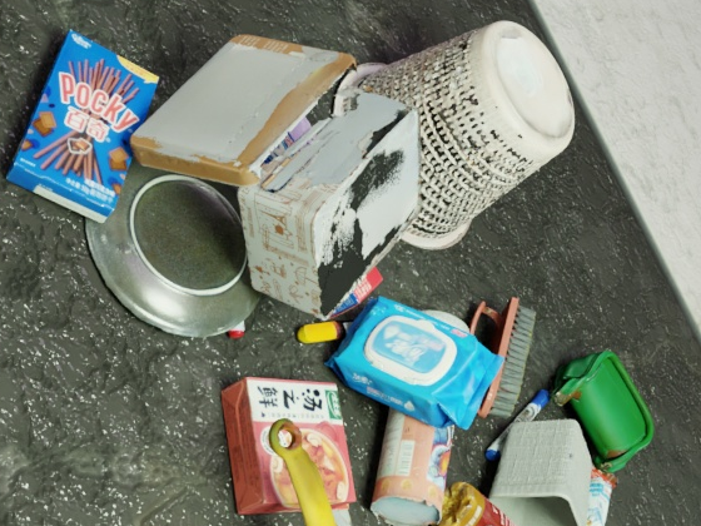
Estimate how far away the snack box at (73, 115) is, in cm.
96.2
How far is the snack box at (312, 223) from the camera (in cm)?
110.5
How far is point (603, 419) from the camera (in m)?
1.343
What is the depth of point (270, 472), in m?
1.001
